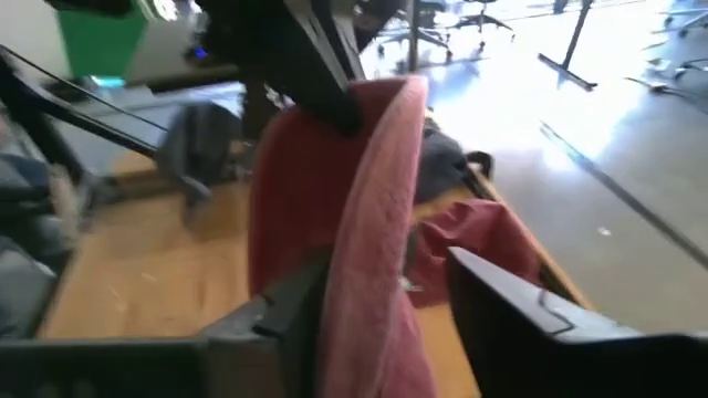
What is the true 3D distance from the point at <603, 194> to the point at <431, 30>?
a) 0.73 m
b) 2.31 m
c) 1.57 m
d) 1.07 m
Answer: b
How far away does the point at <339, 83> sit from the point where this was shot?
a) 0.15 m
b) 0.29 m
c) 0.08 m
Answer: a
What's the depth to the point at <431, 30>?
a) 3.46 m
b) 9.24 m
c) 5.65 m
d) 15.09 m
Answer: a
Estimate the camera's range to the point at <591, 129>.
a) 4.25 m
b) 2.43 m
c) 1.38 m
d) 0.79 m
Answer: b
What's the camera's distance to the point at <603, 194>?
a) 1.94 m
b) 3.97 m
Answer: a
The point at <225, 91> and the point at <496, 43>: which one is nearer to the camera?
a) the point at <496, 43>
b) the point at <225, 91>
Answer: b
Can you tell how far the point at <178, 124> is from the camera?
a) 0.54 m
b) 0.34 m
c) 0.87 m
Answer: a
What is the Euclidean distance between the point at <496, 43> and the point at <178, 124>?
a) 3.87 m
b) 5.86 m
c) 1.70 m
d) 2.56 m
Answer: a
